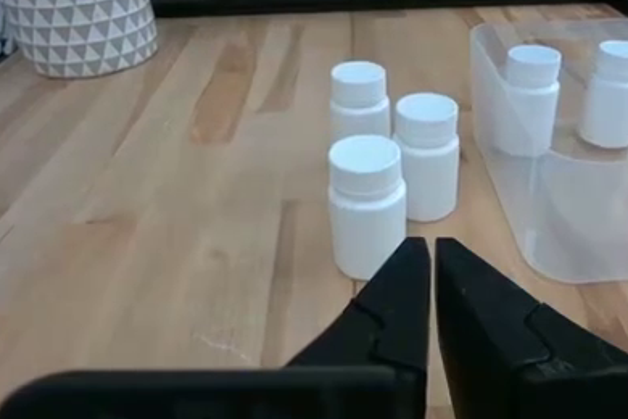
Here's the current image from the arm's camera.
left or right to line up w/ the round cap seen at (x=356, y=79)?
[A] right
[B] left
[B]
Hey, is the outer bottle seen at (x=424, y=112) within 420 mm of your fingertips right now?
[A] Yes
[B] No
[A]
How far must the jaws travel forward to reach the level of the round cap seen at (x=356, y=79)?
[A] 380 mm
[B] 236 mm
[B]
